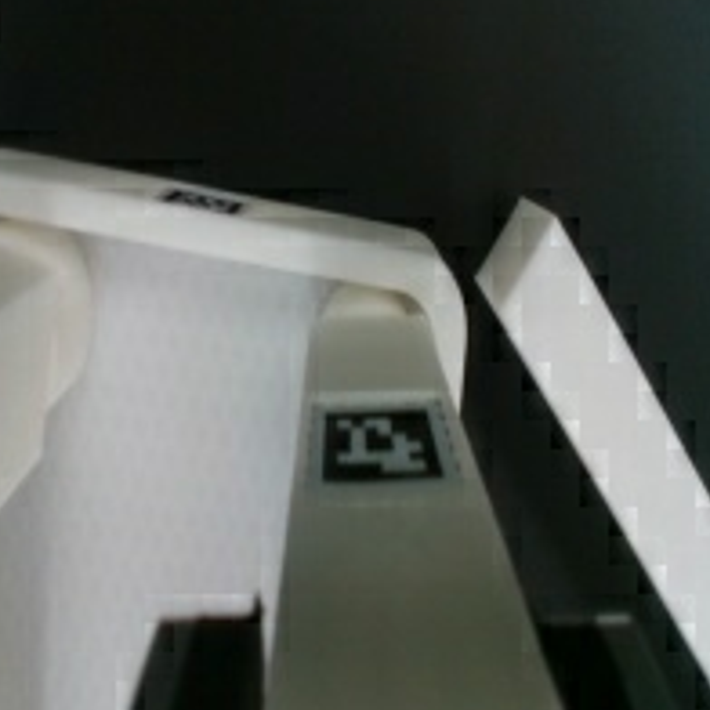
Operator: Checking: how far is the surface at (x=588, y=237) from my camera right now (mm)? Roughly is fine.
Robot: Approximately 180 millimetres
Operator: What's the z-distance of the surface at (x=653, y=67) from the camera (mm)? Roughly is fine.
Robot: Approximately 173 millimetres
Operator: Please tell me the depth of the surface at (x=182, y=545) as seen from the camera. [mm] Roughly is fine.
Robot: Approximately 191 millimetres
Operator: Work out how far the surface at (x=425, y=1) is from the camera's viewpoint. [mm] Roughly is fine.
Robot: Approximately 170 millimetres
